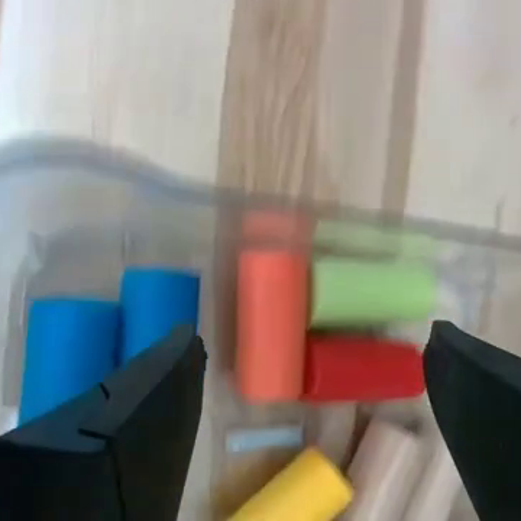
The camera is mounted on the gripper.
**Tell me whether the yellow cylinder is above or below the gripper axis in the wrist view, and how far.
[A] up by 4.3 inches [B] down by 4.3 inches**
B

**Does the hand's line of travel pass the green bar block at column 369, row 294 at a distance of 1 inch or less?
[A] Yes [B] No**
B

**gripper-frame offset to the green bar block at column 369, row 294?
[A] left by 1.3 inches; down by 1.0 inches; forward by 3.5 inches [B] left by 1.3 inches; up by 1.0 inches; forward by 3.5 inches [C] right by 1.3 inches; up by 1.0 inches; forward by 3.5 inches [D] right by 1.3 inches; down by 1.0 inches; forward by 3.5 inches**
D

